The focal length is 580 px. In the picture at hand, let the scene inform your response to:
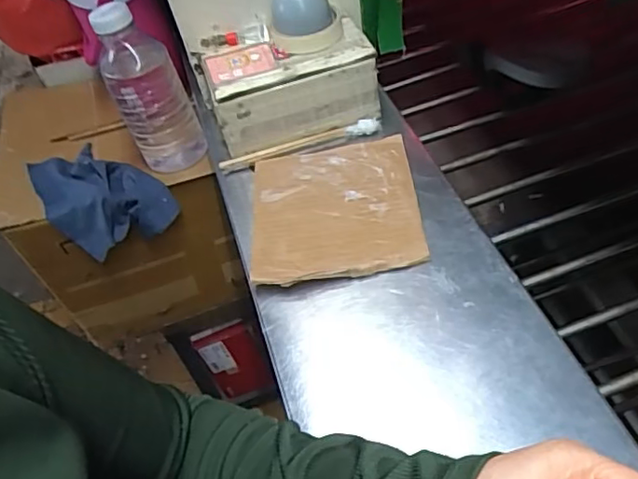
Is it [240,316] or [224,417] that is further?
[240,316]

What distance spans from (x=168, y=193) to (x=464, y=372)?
0.500 m

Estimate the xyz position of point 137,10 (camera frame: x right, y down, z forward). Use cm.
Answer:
(-23.6, -29.8, 77.5)

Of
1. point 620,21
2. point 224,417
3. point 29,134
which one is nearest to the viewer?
point 224,417

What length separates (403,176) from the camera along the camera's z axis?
24.68 inches

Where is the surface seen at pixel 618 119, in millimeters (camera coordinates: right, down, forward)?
(380, -153, 713)

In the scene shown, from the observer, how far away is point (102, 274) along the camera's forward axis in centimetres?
91.7

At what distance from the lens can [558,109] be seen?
0.734 m

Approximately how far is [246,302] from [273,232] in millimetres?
474

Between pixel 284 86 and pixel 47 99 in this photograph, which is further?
pixel 47 99

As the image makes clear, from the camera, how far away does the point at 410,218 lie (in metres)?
0.586

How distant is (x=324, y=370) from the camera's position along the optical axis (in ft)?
1.632

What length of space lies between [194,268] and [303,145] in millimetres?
361

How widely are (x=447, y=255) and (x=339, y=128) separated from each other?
0.228m

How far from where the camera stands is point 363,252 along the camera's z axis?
0.561 metres

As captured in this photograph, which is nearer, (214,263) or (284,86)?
(284,86)

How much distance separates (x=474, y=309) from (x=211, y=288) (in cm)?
58.7

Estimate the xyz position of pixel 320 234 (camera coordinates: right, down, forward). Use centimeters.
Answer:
(0.2, -0.5, 58.9)

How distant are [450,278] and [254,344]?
2.308 feet

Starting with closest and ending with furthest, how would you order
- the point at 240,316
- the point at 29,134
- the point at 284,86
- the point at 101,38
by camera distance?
the point at 284,86, the point at 101,38, the point at 29,134, the point at 240,316

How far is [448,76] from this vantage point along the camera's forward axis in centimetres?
84.3

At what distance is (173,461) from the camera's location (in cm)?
35.6

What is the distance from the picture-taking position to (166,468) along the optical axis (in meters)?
0.350
